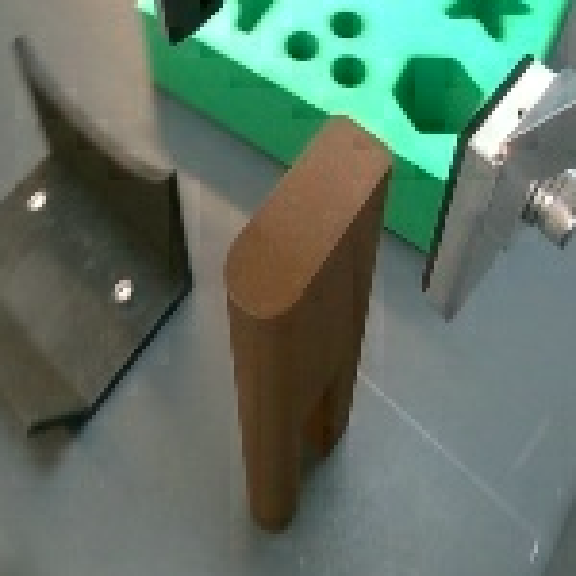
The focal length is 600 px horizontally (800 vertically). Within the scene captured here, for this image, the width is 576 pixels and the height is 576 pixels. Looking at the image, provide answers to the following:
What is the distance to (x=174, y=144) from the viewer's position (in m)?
0.386

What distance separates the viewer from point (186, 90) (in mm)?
391

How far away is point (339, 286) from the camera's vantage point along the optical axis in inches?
7.53

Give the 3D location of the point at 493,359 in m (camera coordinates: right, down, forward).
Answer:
(0.110, 0.028, 0.326)

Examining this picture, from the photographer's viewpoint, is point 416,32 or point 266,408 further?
point 416,32

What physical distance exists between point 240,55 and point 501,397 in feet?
0.670

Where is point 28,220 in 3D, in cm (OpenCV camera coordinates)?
(-15.3, -3.0, 35.0)

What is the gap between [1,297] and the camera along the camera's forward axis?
1.078 ft

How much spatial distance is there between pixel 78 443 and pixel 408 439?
0.546 feet

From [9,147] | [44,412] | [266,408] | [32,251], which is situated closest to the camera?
[266,408]

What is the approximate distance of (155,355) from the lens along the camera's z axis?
0.324m

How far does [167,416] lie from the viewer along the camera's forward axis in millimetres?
310

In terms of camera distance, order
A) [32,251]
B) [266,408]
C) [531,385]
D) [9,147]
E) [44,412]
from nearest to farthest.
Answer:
1. [266,408]
2. [44,412]
3. [531,385]
4. [32,251]
5. [9,147]

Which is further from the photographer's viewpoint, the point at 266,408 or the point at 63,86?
the point at 63,86

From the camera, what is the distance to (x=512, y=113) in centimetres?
10.8

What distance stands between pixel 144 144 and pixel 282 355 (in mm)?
243

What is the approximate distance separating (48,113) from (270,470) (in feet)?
0.686

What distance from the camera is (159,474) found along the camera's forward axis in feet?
0.977

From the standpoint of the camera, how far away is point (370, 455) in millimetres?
303

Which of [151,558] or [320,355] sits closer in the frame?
[320,355]

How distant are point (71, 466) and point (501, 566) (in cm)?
20.9

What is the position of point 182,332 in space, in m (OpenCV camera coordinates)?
(-0.058, 0.018, 0.330)

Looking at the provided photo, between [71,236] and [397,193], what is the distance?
0.189m
